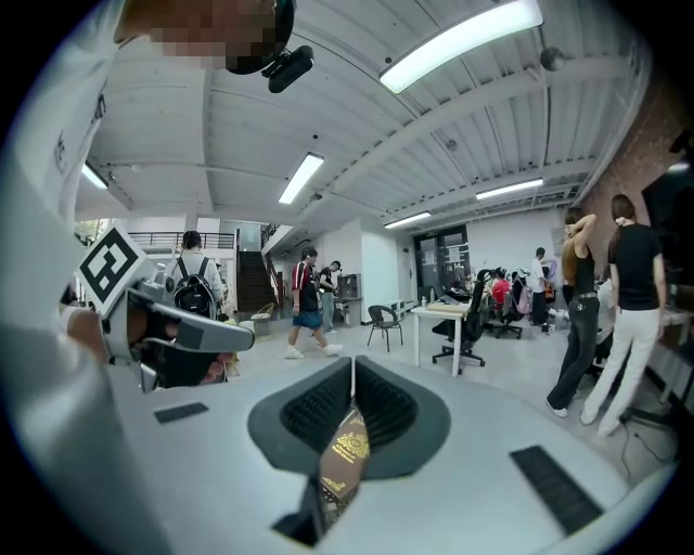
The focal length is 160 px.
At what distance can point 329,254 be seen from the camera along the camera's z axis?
4868 millimetres

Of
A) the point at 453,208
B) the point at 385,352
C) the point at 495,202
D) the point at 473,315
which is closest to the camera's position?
the point at 473,315

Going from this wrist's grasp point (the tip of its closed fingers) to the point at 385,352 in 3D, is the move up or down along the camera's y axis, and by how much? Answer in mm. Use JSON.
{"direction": "down", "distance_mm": 1123}

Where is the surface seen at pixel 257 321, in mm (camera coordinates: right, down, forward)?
(-1966, 937, 2995)

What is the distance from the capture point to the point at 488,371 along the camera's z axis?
54.52 inches

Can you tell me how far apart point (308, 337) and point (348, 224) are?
9.719 ft

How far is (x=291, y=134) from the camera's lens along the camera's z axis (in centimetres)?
149.9

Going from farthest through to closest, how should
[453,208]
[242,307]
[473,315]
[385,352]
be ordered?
[242,307]
[453,208]
[385,352]
[473,315]

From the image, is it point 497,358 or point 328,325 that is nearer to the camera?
point 497,358

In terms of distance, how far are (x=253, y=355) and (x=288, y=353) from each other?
64.1 centimetres

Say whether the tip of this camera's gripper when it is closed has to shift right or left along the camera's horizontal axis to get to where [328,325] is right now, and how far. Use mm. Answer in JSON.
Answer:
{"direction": "left", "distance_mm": 539}

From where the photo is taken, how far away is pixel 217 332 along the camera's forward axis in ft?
0.410

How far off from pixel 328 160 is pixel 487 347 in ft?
11.936

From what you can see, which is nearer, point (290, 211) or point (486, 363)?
point (486, 363)

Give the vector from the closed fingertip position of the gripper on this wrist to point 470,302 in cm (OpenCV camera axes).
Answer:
(155.3, 30.9, 177.5)

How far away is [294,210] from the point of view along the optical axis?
142.13 inches

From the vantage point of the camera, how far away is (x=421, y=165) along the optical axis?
2150 millimetres

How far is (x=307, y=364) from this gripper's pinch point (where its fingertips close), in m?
2.201

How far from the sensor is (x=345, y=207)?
3.597 metres

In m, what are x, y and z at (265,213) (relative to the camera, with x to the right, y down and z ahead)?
(-2.058, -1.464, 3.388)

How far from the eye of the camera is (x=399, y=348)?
2.421 meters

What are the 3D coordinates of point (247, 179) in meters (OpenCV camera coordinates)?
(-1.747, -1.595, 2.185)

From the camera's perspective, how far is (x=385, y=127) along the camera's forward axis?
1.478 m

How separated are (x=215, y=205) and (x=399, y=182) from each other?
3.752 metres

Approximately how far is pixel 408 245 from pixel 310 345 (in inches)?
170.60

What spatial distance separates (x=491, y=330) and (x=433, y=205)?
9.347 ft
